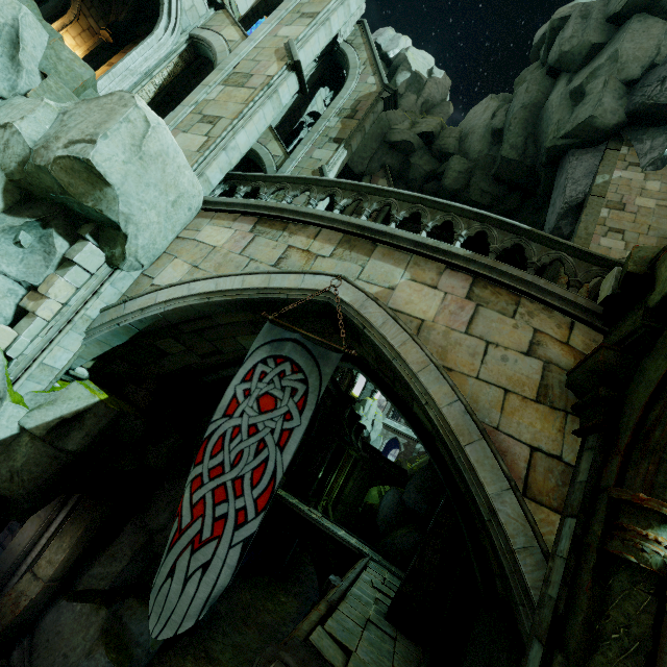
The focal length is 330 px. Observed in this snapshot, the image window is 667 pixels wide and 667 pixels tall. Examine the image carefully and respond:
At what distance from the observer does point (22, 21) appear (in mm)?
6637

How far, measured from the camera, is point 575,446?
442 cm

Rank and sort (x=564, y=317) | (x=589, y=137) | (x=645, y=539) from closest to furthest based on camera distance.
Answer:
(x=645, y=539), (x=564, y=317), (x=589, y=137)

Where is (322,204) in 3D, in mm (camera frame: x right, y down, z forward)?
(-434, -5105, 13227)

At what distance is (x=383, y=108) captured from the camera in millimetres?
15508

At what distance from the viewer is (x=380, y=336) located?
5.66 m

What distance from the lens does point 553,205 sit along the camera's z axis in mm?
13305

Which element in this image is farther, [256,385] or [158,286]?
[158,286]

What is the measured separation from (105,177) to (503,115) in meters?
22.5

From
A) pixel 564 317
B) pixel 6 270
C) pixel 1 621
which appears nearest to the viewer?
pixel 564 317

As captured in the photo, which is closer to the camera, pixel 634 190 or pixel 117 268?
pixel 117 268

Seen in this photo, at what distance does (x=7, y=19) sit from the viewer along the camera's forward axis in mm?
6527

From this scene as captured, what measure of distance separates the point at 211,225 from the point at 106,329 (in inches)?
128

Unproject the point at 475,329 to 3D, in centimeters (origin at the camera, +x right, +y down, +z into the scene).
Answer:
(231, -6, 543)

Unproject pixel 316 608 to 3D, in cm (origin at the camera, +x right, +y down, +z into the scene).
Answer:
(-43, 683, 830)

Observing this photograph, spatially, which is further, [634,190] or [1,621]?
[634,190]

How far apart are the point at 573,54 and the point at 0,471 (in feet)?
77.5

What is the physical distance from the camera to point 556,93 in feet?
48.1

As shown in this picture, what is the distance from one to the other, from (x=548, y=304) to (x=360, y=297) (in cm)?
303

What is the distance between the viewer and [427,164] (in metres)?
21.6

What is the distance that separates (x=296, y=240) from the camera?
23.4ft

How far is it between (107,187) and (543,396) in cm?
812

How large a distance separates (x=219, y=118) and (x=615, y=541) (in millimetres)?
11192
